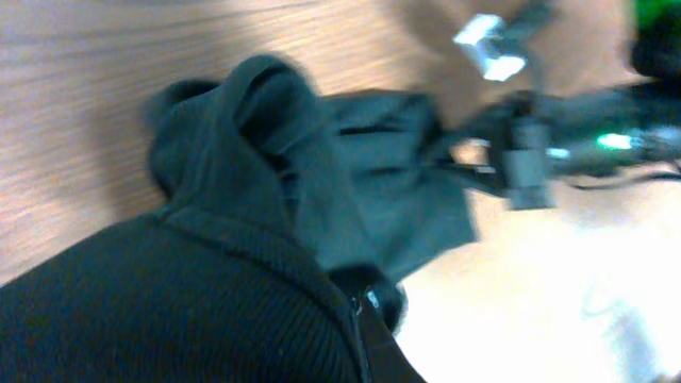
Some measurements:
Question: Next: the surface at (x=587, y=292) or the surface at (x=415, y=330), which is closer to the camera? Answer in a sentence.
Answer: When the surface at (x=587, y=292) and the surface at (x=415, y=330) are compared by distance to the camera, the closer is the surface at (x=415, y=330).

Question: What's the depth of the surface at (x=397, y=225) in this frame? Roughly is fine. Answer in a sentence.
Answer: The range from the camera to the surface at (x=397, y=225) is 11 inches.

Question: I'm trying to figure out how much farther back the surface at (x=537, y=266) is than the surface at (x=388, y=134). Any idea? Roughly is fine. Answer in a sentence.
Answer: Depth-wise, the surface at (x=537, y=266) exceeds the surface at (x=388, y=134) by 3 inches.

Question: Where along the depth axis is the surface at (x=31, y=211), counting from the camera? Roughly is fine. Answer in a sentence.
Answer: The surface at (x=31, y=211) appears at a camera distance of 9 inches.

